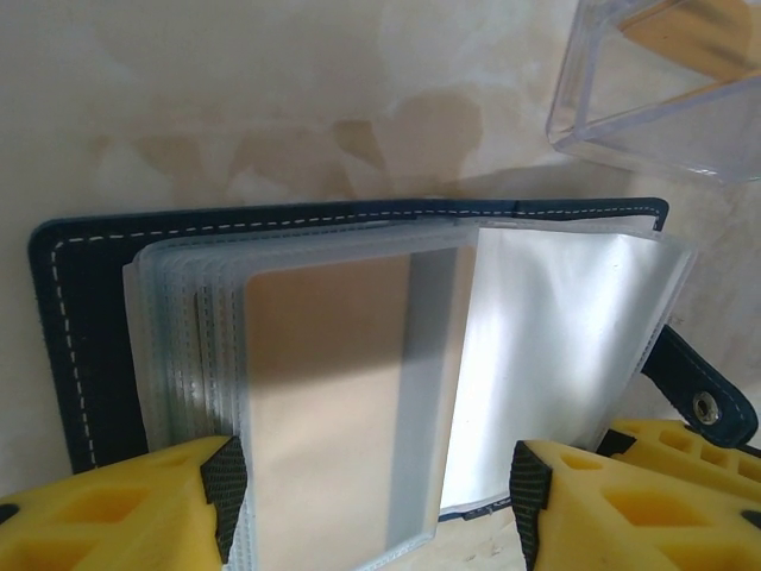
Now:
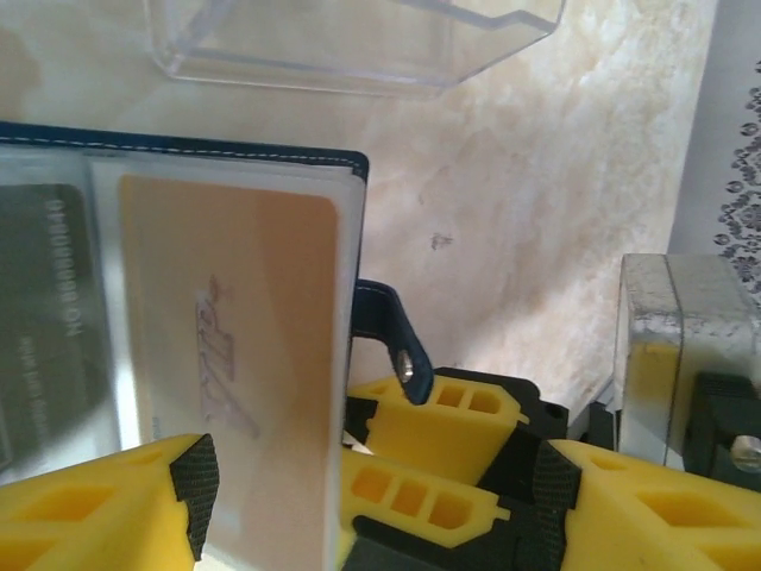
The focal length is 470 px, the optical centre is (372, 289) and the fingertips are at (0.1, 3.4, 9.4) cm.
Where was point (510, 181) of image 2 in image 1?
[747, 274]
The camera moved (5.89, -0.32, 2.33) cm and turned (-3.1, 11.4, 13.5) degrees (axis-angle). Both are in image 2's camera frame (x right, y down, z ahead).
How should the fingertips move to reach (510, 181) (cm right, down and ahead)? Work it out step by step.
In image 1: (747, 274)
Lens distortion: small
Without the rotation = (747, 274) rotated by (3.1, -11.4, -13.5) degrees = (602, 185)
Parallax in x = 602 - 510 = 92 px
Pixels from centre = 602 - 372 = 230 px
Depth = (focal length · move right - pixels from centre · move ahead) / parallax = (470 · 5.89 - 230 · 2.33) / 92 = (2768.3 - 535.9) / 92 = 2232.4 / 92 = 24.3 cm
Right of the camera = (x - centre x) · depth / focal length = (510 - 372) · 24.3 / 470 = 7.1 cm
Down from the camera = (y - centre y) · depth / focal length = (181 - 289) · 24.3 / 470 = -5.6 cm
From the fingertips = (right, down, depth) - fingertips = (7.1, -5.6, 24.3) - (0.1, 3.4, 9.4) = (7.0, -9.0, 14.9) cm
Would closing now pinch that exact spot? no
